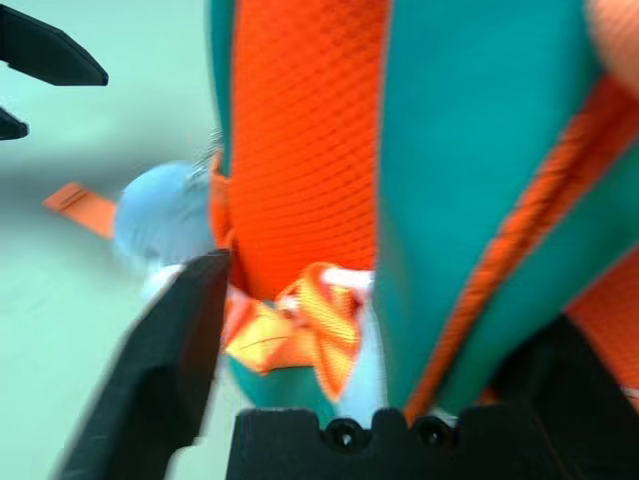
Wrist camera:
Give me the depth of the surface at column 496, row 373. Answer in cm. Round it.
10
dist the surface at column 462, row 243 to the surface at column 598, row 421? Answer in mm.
42
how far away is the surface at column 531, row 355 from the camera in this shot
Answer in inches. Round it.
3
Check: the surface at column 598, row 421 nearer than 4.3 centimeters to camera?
no
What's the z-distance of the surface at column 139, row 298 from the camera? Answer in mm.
243
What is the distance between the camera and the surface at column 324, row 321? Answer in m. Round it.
0.14
